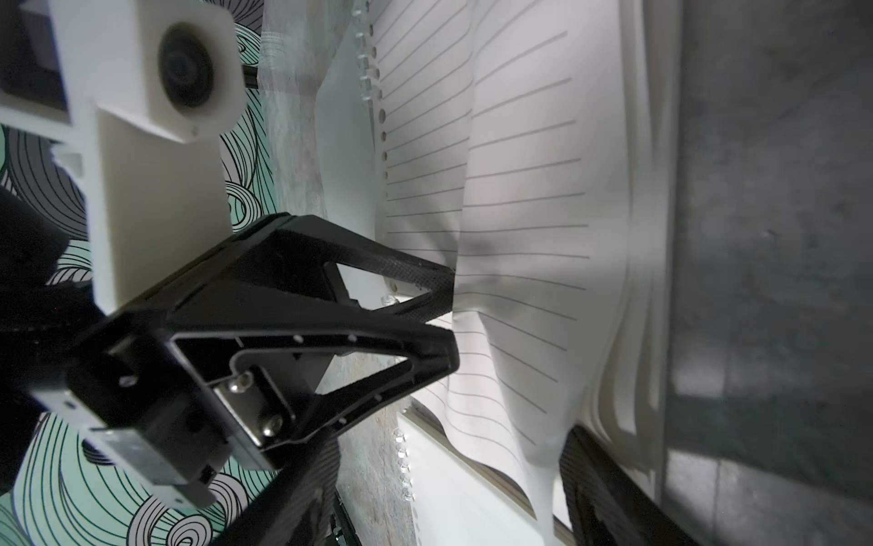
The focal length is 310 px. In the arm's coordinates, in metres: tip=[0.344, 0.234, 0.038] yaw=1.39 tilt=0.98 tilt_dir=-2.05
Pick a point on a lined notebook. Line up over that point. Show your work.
Lined notebook: at (523, 95)
Where the gripper would land: (507, 411)
Gap right in the image ≈ -0.001 m
Gap up in the image ≈ 0.097 m
Image right, in the arm's axes = (cos(yaw), sin(yaw)) = (cos(1.39), sin(1.39)) = (0.180, 0.984)
Image up, in the arm's axes = (-sin(yaw), cos(yaw)) = (-0.984, 0.180)
Move = gap right × image right + gap up × image up = -0.001 × (0.180, 0.984) + 0.097 × (-0.984, 0.180) = (-0.096, 0.016) m
Target = tip + move = (0.344, 0.234) + (-0.096, 0.016) = (0.248, 0.250) m
Distance to move = √((-0.096)² + 0.016²) = 0.097 m
Already lined up (within 0.02 m)? 0.097 ≥ 0.02, so no
